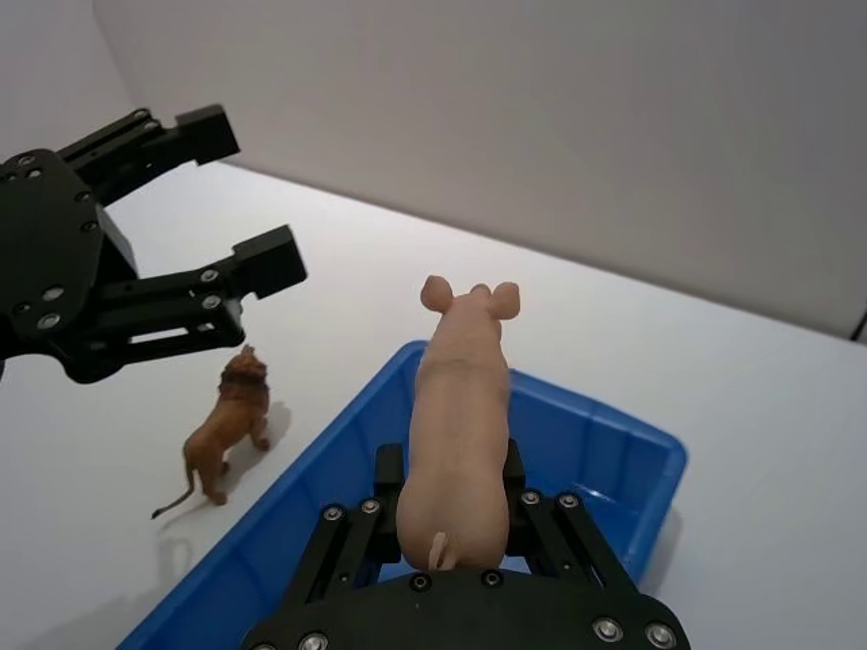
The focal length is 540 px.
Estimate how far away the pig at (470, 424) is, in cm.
16.0
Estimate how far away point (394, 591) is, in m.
0.114
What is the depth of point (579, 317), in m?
0.460
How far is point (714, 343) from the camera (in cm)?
42.3
